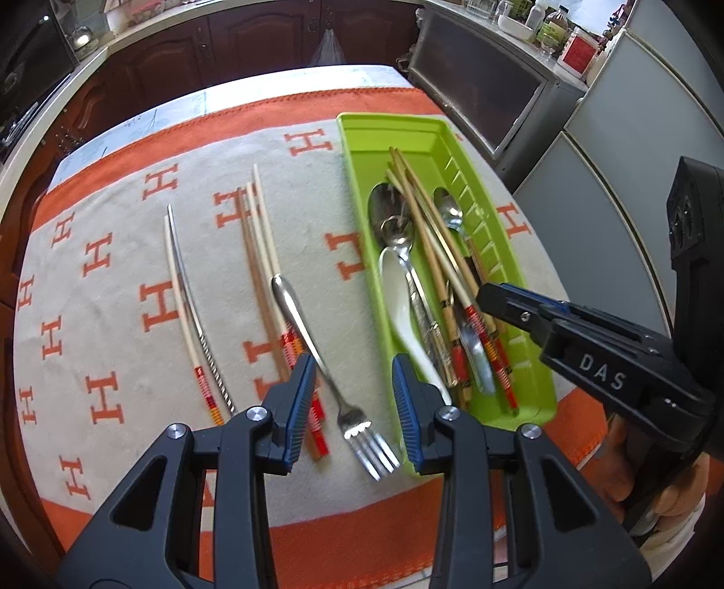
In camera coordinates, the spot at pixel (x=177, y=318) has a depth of 19 cm.
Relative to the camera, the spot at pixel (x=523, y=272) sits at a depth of 24 cm.
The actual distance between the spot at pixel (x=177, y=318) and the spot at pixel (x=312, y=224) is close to 14 cm.
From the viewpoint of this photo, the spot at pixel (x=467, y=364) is 19 cm away.
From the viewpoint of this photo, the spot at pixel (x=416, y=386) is 10 cm away.
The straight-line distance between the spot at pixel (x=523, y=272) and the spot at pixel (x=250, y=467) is 28 cm.
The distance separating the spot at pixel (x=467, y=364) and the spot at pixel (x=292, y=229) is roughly 18 cm.
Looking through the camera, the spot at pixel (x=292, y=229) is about 23 cm away.
